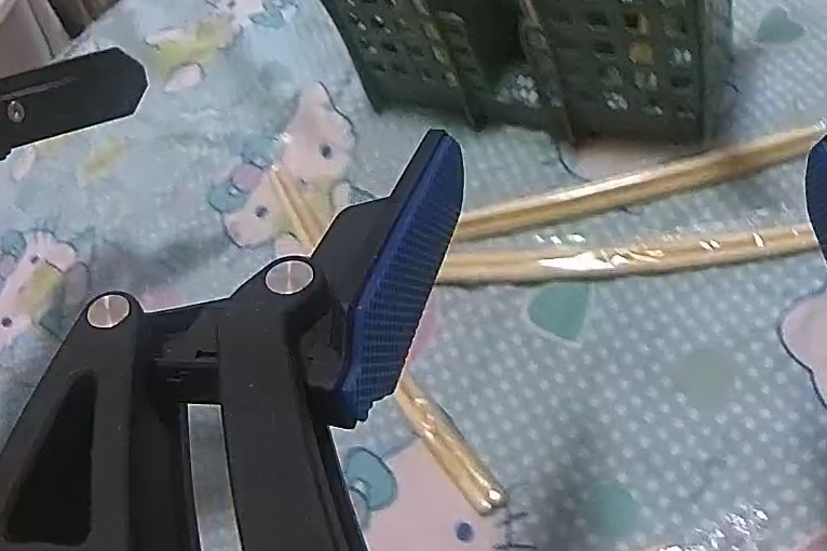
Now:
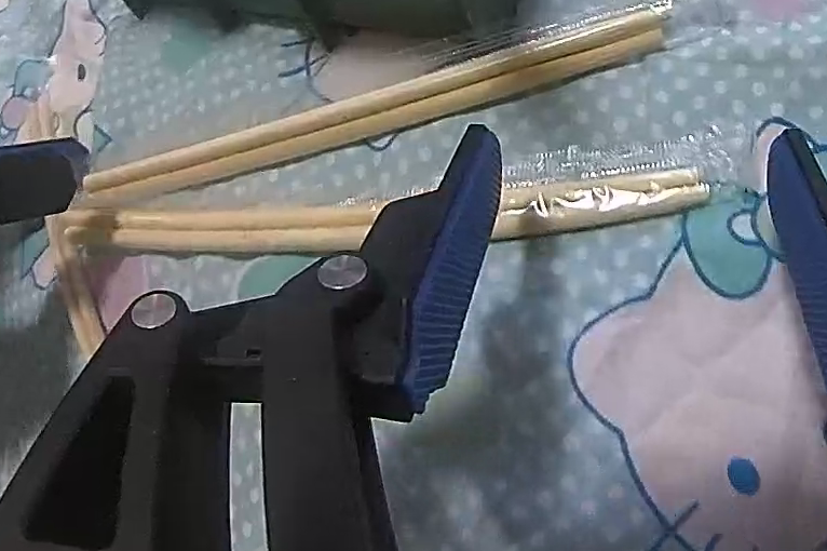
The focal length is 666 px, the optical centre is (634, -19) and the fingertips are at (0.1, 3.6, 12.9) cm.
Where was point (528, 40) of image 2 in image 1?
[734, 145]
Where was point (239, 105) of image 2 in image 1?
[509, 183]
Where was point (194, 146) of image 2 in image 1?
[483, 209]
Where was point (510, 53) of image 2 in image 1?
[725, 152]
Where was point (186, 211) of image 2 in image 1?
[472, 252]
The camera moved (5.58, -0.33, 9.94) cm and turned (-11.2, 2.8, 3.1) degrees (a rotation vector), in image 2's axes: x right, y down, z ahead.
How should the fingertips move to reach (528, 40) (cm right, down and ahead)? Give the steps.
Match in image 1: (734, 145)
Lens distortion: small
Without the rotation = (734, 145) rotated by (11.2, -2.8, -3.1) degrees = (704, 7)
Parallax in x = 704 - 528 = 176 px
Pixels from centre = 704 - 634 = 70 px
Depth = (focal length * move right - pixels from centre * move ahead) / parallax = (666 * 5.58 - 70 * 9.94) / 176 = (3716.28 - 695.8) / 176 = 3020.48 / 176 = 17.2 cm
Right of the camera = (x - centre x) * depth / focal length = (528 - 634) * 17.2 / 666 = -2.7 cm
Down from the camera = (y - centre y) * depth / focal length = (40 - (-19)) * 17.2 / 666 = 1.5 cm
From the fingertips = (right, down, depth) - fingertips = (-2.7, 1.5, 17.2) - (0.1, 3.6, 12.9) = (-2.8, -2.1, 4.3) cm
Is that point where the fingertips would close? no
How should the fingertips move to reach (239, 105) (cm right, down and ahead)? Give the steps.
Match in image 1: (509, 183)
Lens distortion: too large to triangulate
Estimated depth: about 17.1 cm
Right of the camera: about -11.8 cm
Down from the camera: about 3.7 cm
From the fingertips = (right, down, depth) - fingertips = (-11.8, 3.7, 17.1) - (0.1, 3.6, 12.9) = (-11.9, 0.1, 4.2) cm
Is that point where the fingertips would close? no
